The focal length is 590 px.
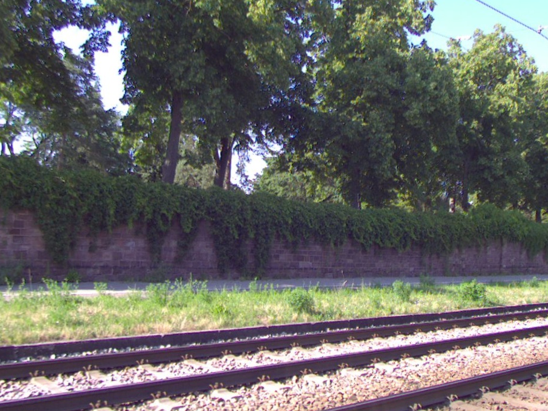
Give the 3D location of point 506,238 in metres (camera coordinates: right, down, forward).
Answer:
(12.60, 1.75, 32.80)

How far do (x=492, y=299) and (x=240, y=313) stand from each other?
8.04m

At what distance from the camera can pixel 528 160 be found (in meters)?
46.4

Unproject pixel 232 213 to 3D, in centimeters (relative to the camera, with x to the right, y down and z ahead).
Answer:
(-133, 25, 1884)

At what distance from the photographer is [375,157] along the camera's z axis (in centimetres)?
2725

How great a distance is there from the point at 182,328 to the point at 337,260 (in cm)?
1461

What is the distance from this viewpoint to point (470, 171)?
3988cm

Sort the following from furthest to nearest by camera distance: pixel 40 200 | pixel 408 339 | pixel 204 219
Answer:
1. pixel 204 219
2. pixel 40 200
3. pixel 408 339

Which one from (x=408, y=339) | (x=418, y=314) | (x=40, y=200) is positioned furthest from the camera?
(x=40, y=200)

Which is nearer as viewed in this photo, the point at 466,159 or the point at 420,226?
the point at 420,226

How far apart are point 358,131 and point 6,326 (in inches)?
829

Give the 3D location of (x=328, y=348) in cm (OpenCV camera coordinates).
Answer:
(80, 205, 874)

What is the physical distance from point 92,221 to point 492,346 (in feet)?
34.3

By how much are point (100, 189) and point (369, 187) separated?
18.7 m

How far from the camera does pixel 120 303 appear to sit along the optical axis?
10189mm

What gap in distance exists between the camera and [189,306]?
9.55 m

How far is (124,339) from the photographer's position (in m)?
7.66

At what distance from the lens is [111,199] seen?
51.6ft

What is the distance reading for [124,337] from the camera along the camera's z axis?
25.2 feet

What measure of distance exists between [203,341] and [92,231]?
8.17 meters

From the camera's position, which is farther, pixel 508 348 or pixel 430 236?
pixel 430 236

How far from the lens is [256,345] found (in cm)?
827

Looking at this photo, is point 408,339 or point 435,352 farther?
point 408,339
